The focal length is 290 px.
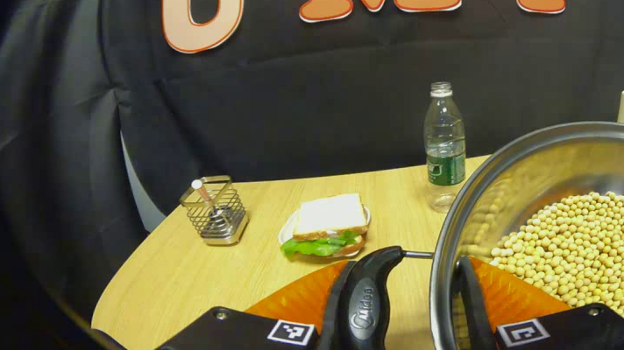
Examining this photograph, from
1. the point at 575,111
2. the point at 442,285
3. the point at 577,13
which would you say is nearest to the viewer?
the point at 442,285

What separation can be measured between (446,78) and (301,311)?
670 mm

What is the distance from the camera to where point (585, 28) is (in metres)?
0.350

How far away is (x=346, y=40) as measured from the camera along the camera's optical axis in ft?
1.889

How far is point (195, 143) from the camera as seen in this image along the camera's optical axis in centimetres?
85.4

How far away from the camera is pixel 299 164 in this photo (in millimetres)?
826

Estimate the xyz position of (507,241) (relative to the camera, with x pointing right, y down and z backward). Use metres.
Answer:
(0.136, 0.064, -0.165)

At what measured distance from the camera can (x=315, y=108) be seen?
708 mm

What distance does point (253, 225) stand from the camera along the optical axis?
1.934 feet

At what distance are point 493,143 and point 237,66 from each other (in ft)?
2.455

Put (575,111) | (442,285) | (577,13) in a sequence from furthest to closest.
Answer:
(575,111)
(577,13)
(442,285)

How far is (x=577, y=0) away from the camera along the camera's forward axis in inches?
12.28

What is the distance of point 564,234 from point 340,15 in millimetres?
637

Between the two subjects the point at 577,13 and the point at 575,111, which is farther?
the point at 575,111

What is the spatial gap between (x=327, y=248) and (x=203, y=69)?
61.0 cm

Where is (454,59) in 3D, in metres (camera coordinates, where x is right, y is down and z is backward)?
(0.328, -0.312, -0.547)

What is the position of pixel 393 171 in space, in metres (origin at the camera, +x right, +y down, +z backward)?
(0.203, -0.009, -0.685)

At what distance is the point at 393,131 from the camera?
71.2 centimetres

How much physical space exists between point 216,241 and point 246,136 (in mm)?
378

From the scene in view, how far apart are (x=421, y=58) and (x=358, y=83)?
6.63 inches

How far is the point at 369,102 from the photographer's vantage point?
2.200ft

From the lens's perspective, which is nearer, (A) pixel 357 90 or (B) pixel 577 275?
(B) pixel 577 275

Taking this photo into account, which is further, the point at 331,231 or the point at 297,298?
the point at 331,231
